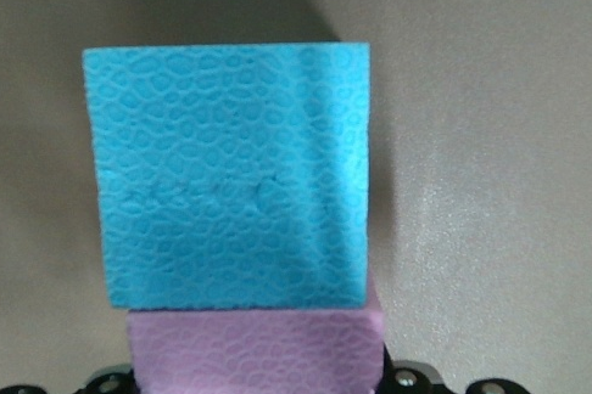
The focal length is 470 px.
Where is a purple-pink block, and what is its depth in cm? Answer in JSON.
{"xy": [250, 378], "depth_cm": 10.3}
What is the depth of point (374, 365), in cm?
10.5
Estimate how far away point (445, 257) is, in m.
0.17
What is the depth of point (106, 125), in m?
0.10
